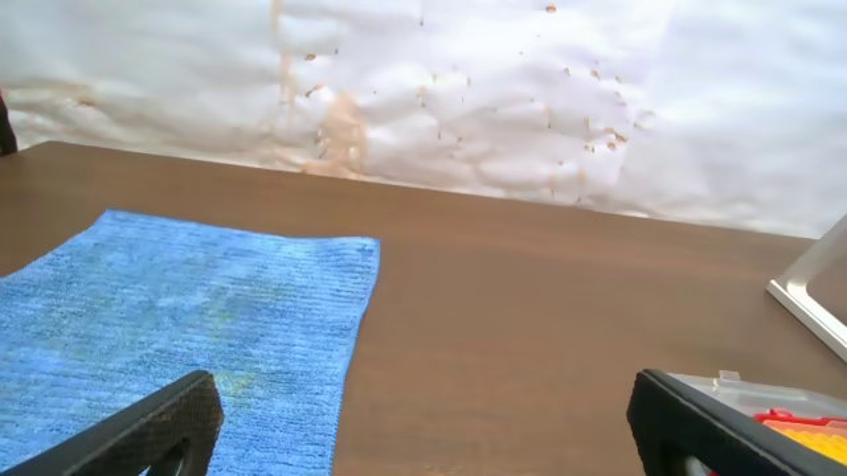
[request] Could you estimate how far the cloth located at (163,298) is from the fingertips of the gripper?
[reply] about 33.8 cm
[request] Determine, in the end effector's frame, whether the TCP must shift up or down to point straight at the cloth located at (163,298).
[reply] down
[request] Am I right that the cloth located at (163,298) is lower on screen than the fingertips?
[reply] no
